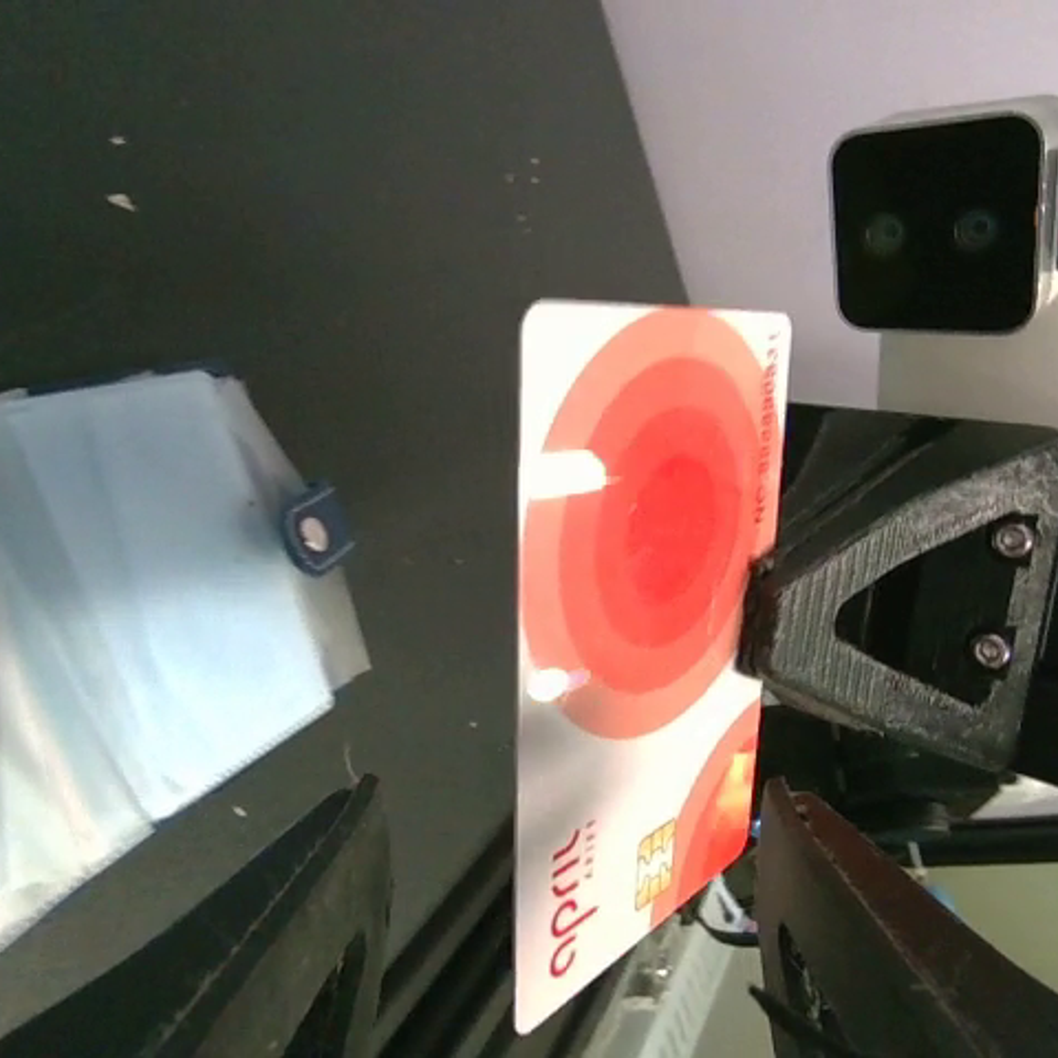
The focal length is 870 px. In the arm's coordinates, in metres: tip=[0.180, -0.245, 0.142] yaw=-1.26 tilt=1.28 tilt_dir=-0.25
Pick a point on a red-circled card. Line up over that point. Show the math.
Red-circled card: at (651, 406)
Going straight down, the gripper lands at: (539, 838)
Error right in the image ≈ -0.013 m, after correcting for the viewing angle (in raw pixels, the point is right of the landing spot)
Error up in the image ≈ 0.044 m
Image right, in the arm's axes = (cos(yaw), sin(yaw)) = (cos(-1.26), sin(-1.26)) = (0.306, -0.952)
Image up, in the arm's axes = (-sin(yaw), cos(yaw)) = (0.952, 0.306)
Move = error right × image right + error up × image up = -0.013 × (0.306, -0.952) + 0.044 × (0.952, 0.306) = (0.038, 0.026) m
Goal = tip + move = (0.180, -0.245) + (0.038, 0.026) = (0.218, -0.219) m
Distance to move = √(0.038² + 0.026²) = 0.046 m
Already lined up (within 0.02 m)? 0.046 ≥ 0.02, so no
